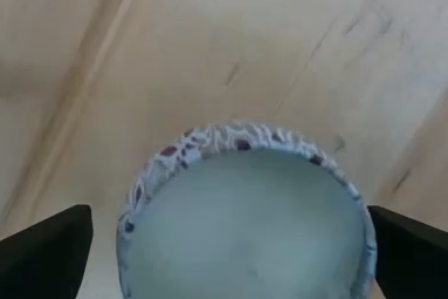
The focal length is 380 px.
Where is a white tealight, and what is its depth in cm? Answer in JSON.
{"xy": [249, 239], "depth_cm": 8.6}
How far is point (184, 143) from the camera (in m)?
0.087
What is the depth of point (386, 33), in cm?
11.4
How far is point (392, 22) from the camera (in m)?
0.114
